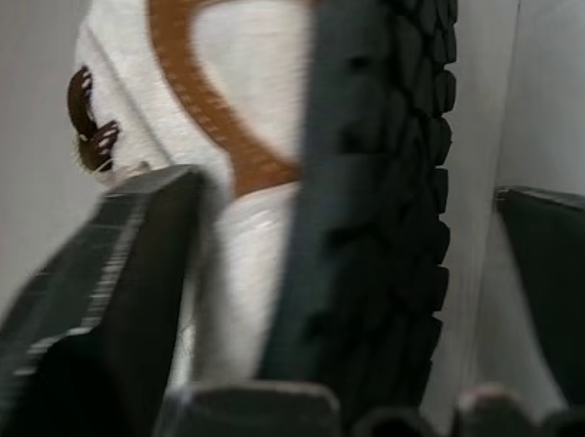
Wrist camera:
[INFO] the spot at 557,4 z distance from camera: 6.4 in
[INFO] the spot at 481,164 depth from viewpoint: 7.3 in
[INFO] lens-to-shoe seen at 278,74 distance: 3.5 in
